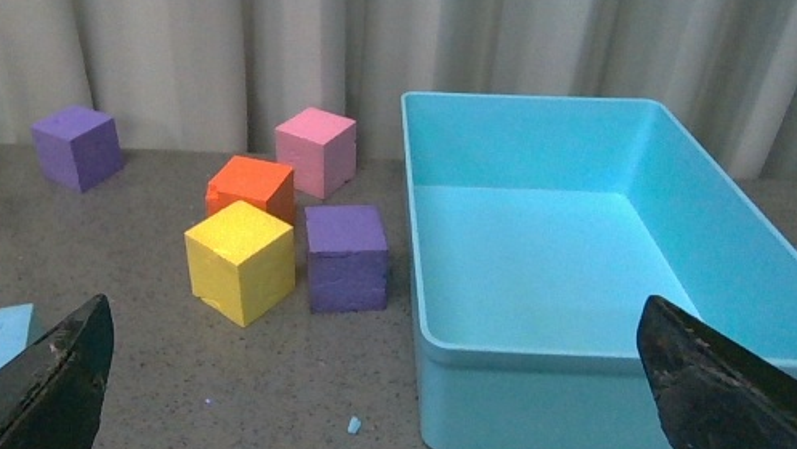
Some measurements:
Query: Should you shift left or right to be lined up with the block at <239, 250>?
Result: left
Query: how far ahead along the gripper direction is the block at <239, 250>
Measure in cm.
Result: 29.5 cm
